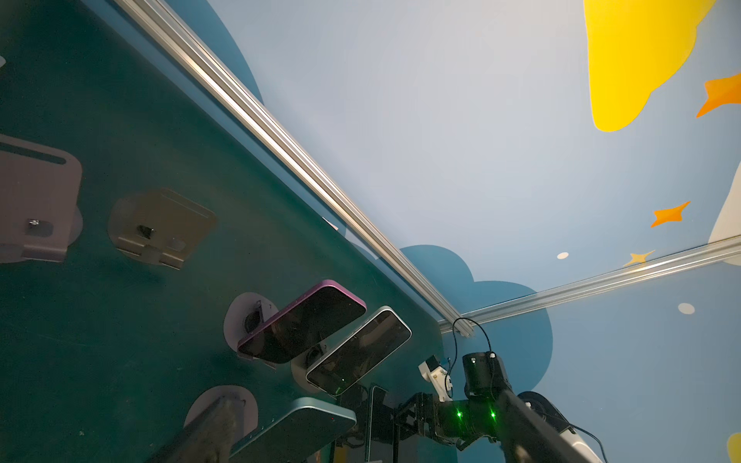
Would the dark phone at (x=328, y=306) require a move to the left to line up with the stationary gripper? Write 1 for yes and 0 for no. 0
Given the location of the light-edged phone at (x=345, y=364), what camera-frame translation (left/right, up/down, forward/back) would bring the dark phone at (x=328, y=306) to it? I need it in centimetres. right by 1.3 centimetres / down by 8.3 centimetres / forward by 7.4 centimetres
